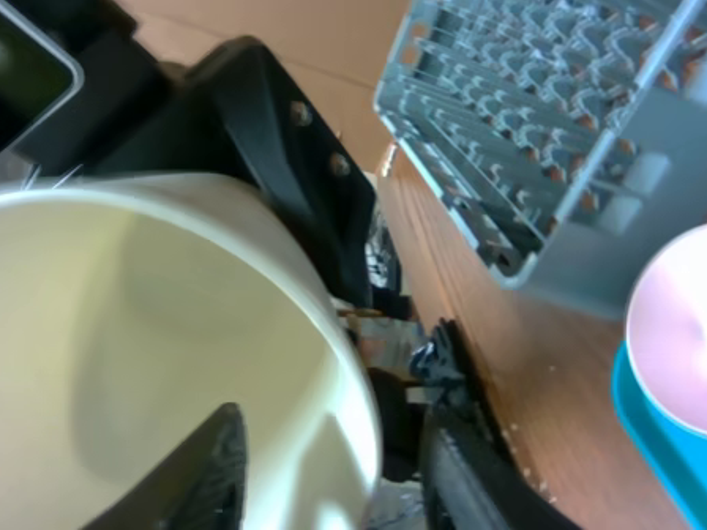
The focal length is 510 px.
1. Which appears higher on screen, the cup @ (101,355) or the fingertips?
the cup @ (101,355)
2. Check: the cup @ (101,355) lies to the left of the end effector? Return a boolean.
true
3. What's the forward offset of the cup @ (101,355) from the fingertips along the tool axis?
3.4 centimetres
